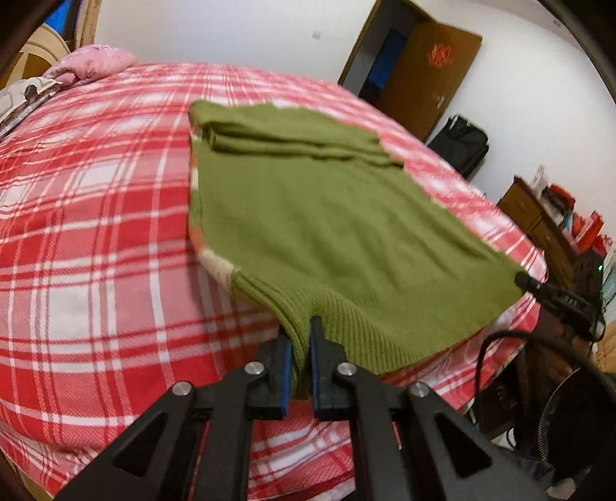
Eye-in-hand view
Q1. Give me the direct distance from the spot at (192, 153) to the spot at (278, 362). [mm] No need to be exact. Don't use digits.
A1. two hundred fifty-six millimetres

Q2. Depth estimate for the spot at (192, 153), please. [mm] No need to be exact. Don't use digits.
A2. two hundred thirty-seven millimetres

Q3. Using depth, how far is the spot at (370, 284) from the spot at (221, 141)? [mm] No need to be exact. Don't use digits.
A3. two hundred fifty millimetres

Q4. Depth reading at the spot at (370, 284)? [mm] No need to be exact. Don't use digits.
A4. two hundred five millimetres

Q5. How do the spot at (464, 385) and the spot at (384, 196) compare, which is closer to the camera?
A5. the spot at (464, 385)

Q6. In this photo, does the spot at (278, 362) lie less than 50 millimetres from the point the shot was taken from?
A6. no

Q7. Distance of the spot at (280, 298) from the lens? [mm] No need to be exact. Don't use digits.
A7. one hundred ten millimetres

